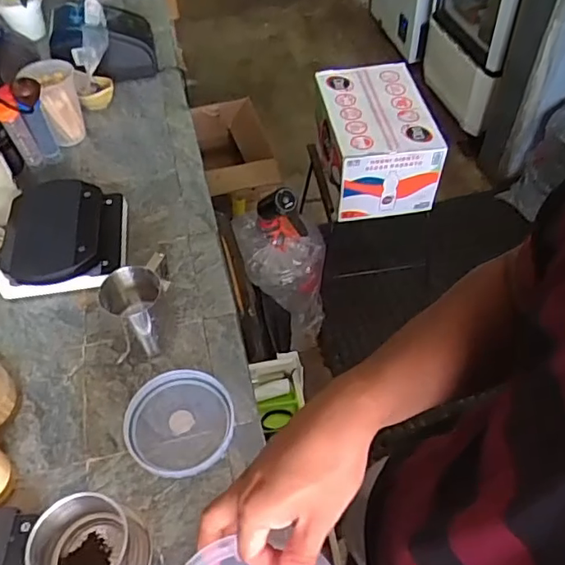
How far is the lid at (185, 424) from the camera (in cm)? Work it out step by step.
Edges: (122, 424), (235, 424)
Physical size ≈ 12.5 cm
Apparent size = 235 - 122 = 113 px
Focal length ≈ 550 px
Distance from the camera = focal length × physical size / apparent size = 550 × 12.5 / 113 = 60.8 cm
